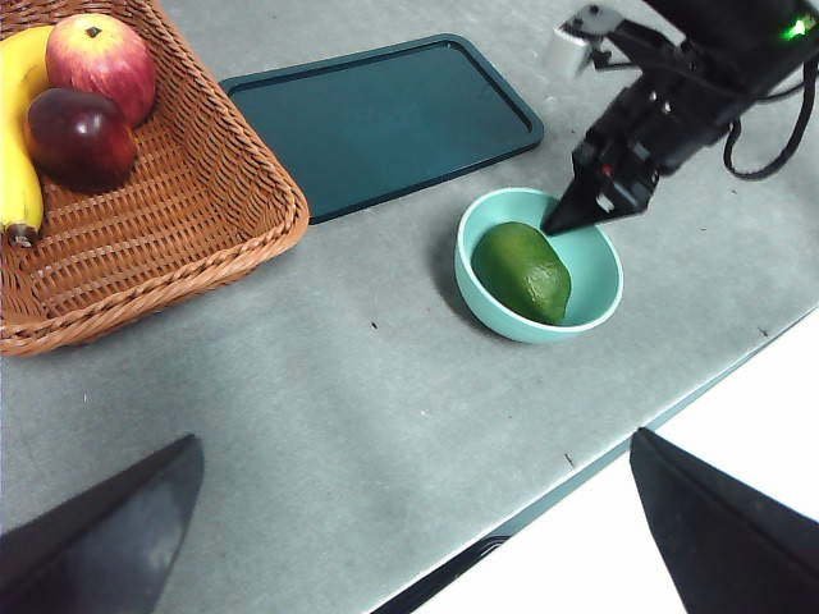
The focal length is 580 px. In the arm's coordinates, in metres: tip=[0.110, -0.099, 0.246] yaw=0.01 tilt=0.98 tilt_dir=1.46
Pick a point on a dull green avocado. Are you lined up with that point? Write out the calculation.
Dull green avocado: at (522, 271)
Where the gripper would land if lowered straight down: (345, 611)
Offset right in the picture ≈ 0.105 m
Offset up in the picture ≈ 0.205 m
Picture right, in the arm's axes = (cos(yaw), sin(yaw)) = (cos(0.01), sin(0.01)) = (1.000, 0.010)
Picture up, in the arm's axes = (-sin(yaw), cos(yaw)) = (-0.010, 1.000)
Move = offset right * picture right + offset up * picture up = 0.105 * (1.000, 0.010) + 0.205 * (-0.010, 1.000) = (0.103, 0.206) m
New position = tip + move = (0.110, -0.099) + (0.103, 0.206) = (0.213, 0.107) m
Distance to move = sqrt(0.103^2 + 0.206^2) = 0.230 m
Lined up (within 0.02 m)? 0.230 >= 0.02, so no
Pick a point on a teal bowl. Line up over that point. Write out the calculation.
Teal bowl: at (599, 301)
Where the gripper would land if lowered straight down: (345, 611)
Offset right in the picture ≈ 0.162 m
Offset up in the picture ≈ 0.191 m
Picture right, in the arm's axes = (cos(yaw), sin(yaw)) = (cos(0.01), sin(0.01)) = (1.000, 0.010)
Picture up, in the arm's axes = (-sin(yaw), cos(yaw)) = (-0.010, 1.000)
Move = offset right * picture right + offset up * picture up = 0.162 * (1.000, 0.010) + 0.191 * (-0.010, 1.000) = (0.160, 0.193) m
New position = tip + move = (0.110, -0.099) + (0.160, 0.193) = (0.270, 0.094) m
Distance to move = sqrt(0.160^2 + 0.193^2) = 0.251 m
Lined up to begin with (within 0.02 m)? 0.251 >= 0.02, so no
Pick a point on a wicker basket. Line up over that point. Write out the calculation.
Wicker basket: at (192, 218)
Where the gripper would land if lowered straight down: (345, 611)
Offset right in the picture ≈ -0.126 m
Offset up in the picture ≈ 0.244 m
Picture right, in the arm's axes = (cos(yaw), sin(yaw)) = (cos(0.01), sin(0.01)) = (1.000, 0.010)
Picture up, in the arm's axes = (-sin(yaw), cos(yaw)) = (-0.010, 1.000)
Move = offset right * picture right + offset up * picture up = -0.126 * (1.000, 0.010) + 0.244 * (-0.010, 1.000) = (-0.128, 0.243) m
New position = tip + move = (0.110, -0.099) + (-0.128, 0.243) = (-0.018, 0.144) m
Distance to move = sqrt((-0.128)^2 + 0.243^2) = 0.275 m
Lined up to begin with (within 0.02 m)? 0.275 >= 0.02, so no
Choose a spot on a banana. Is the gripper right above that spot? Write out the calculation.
Banana: at (14, 141)
Where the gripper would land if lowered straight down: (345, 611)
Offset right in the picture ≈ -0.230 m
Offset up in the picture ≈ 0.253 m
Picture right, in the arm's axes = (cos(yaw), sin(yaw)) = (cos(0.01), sin(0.01)) = (1.000, 0.010)
Picture up, in the arm's axes = (-sin(yaw), cos(yaw)) = (-0.010, 1.000)
Move = offset right * picture right + offset up * picture up = -0.230 * (1.000, 0.010) + 0.253 * (-0.010, 1.000) = (-0.233, 0.251) m
New position = tip + move = (0.110, -0.099) + (-0.233, 0.251) = (-0.123, 0.152) m
Distance to move = sqrt((-0.233)^2 + 0.251^2) = 0.342 m
Lined up (within 0.02 m)? 0.342 >= 0.02, so no
